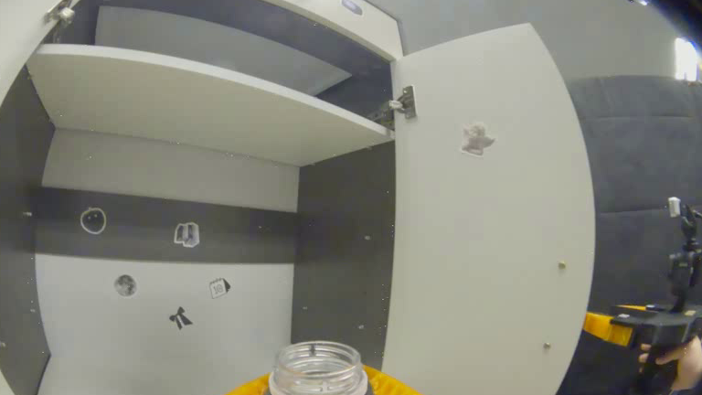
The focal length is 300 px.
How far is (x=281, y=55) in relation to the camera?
1.021 feet

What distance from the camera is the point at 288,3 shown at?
0.22 m

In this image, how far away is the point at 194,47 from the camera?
0.27m

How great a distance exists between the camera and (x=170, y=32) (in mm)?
233

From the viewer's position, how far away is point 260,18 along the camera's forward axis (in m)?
0.24

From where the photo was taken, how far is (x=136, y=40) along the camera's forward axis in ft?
0.74

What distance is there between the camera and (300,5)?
222 millimetres

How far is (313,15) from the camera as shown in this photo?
0.770ft

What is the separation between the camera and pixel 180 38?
9.80 inches
